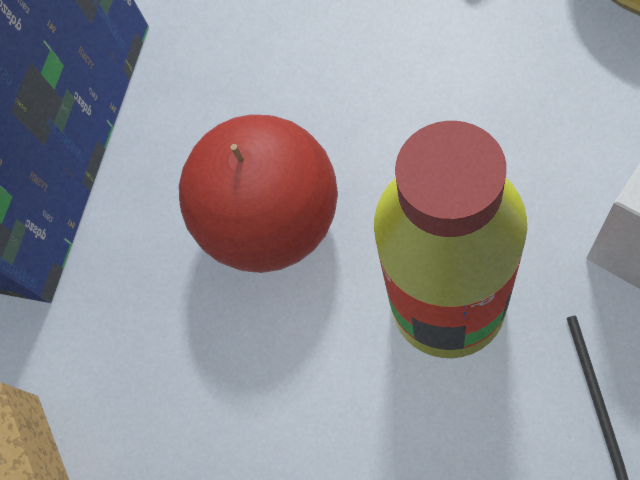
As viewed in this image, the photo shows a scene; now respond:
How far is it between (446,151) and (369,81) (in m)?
0.167

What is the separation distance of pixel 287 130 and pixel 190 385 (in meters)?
0.116

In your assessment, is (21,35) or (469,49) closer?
(21,35)

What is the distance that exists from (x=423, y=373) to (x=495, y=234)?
106mm

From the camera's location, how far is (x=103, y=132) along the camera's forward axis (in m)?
0.367

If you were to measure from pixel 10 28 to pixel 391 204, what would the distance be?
170 mm

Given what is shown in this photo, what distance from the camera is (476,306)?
0.801ft

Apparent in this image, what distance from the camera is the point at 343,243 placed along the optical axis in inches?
13.16

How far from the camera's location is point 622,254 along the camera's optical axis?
0.290 m

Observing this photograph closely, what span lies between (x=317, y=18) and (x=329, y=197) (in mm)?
127

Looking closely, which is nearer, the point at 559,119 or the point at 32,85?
the point at 32,85

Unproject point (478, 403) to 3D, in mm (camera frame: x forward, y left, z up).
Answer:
(299, -63, -65)

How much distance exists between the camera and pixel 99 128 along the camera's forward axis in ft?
1.191

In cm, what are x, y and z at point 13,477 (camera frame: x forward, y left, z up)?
(28.5, 11.7, -9.0)

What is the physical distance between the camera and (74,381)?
1.080 feet

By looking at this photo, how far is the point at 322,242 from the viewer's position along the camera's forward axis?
0.336 meters

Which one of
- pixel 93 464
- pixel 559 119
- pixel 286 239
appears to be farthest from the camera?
pixel 559 119

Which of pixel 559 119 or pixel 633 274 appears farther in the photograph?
pixel 559 119

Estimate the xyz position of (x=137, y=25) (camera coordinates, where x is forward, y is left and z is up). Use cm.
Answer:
(38.4, 9.4, 11.0)

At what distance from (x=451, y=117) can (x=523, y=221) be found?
12.9 centimetres

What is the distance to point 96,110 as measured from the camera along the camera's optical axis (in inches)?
14.09

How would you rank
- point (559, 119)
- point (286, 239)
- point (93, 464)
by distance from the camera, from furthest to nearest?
1. point (559, 119)
2. point (93, 464)
3. point (286, 239)

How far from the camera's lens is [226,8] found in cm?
39.4
